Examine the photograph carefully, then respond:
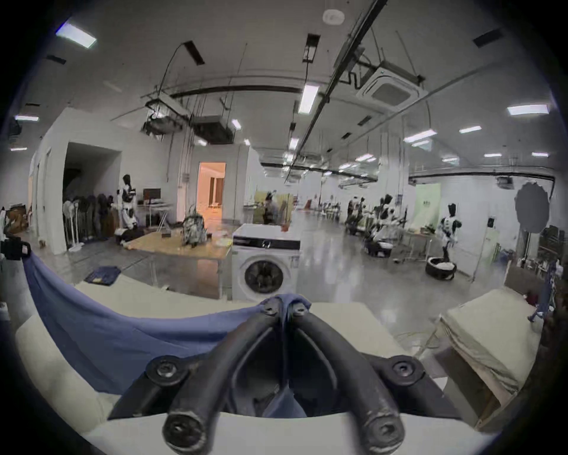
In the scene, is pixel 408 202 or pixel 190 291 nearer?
pixel 190 291

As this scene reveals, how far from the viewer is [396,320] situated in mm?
1512

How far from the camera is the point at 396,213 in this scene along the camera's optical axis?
5608 millimetres

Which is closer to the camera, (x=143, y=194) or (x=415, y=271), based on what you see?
(x=415, y=271)

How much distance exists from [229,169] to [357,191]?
5.69 metres

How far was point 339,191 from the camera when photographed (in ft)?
24.13

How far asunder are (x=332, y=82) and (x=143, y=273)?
189.53 inches

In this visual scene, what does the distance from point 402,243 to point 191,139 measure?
875.4 centimetres

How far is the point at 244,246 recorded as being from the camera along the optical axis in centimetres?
138.4

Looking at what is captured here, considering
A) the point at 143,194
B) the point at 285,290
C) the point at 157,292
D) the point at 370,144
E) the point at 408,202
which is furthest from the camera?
the point at 370,144

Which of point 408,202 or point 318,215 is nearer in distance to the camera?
point 408,202

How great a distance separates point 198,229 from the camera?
4.314ft

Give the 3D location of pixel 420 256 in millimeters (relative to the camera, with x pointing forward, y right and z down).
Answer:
(3782, 3979, 854)

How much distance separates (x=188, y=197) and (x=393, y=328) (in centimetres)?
716.1

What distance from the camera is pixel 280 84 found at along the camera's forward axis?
338.7 cm

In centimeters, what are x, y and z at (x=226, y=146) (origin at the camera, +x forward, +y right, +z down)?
(579.8, -222.2, -313.5)

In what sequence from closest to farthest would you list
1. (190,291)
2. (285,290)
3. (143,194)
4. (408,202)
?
(285,290)
(190,291)
(143,194)
(408,202)

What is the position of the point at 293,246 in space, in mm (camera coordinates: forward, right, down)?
(1412, 80, 158)

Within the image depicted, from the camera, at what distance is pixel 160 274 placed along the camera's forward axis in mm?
2003

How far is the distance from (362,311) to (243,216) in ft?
19.18

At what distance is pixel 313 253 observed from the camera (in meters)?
3.96

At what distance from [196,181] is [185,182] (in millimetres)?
474

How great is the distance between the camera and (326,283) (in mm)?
2510
